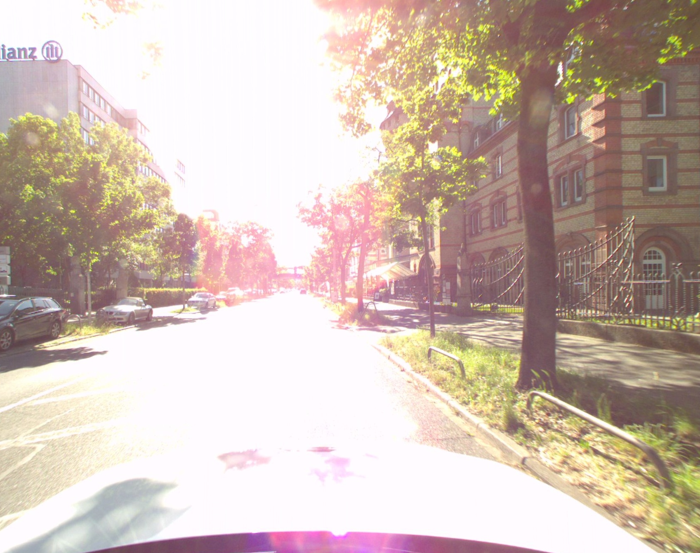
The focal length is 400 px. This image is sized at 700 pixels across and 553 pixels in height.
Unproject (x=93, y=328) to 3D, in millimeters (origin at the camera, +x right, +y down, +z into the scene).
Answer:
(-10637, 2107, 15184)

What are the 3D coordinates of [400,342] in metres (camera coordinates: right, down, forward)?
(1.14, 1.59, 9.90)

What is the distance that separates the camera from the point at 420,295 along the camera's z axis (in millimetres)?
24685

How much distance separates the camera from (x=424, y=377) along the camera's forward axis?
22.1 feet

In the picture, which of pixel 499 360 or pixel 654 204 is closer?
pixel 499 360

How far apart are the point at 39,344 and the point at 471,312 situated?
1616cm

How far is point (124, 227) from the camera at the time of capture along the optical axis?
52.3ft

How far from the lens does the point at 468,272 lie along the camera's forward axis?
57.6ft

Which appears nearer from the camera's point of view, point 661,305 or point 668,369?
point 668,369

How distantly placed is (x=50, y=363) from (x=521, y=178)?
978 cm

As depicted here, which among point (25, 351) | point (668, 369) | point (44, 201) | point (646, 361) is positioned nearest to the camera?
point (668, 369)

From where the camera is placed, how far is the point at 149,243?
114 ft

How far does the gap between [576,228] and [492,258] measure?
8330 millimetres

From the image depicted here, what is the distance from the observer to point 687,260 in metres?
18.7

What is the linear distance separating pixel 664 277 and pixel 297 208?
19855 mm

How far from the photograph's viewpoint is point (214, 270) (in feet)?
126

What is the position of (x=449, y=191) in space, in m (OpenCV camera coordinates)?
(2.59, -2.25, 11.31)

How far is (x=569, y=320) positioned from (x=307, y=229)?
20280 mm

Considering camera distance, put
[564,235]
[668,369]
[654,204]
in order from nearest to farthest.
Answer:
1. [668,369]
2. [654,204]
3. [564,235]

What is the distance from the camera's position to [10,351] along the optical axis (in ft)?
32.7

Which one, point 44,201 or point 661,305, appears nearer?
point 44,201

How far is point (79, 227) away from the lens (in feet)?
49.9

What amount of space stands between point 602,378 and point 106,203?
17.9 m
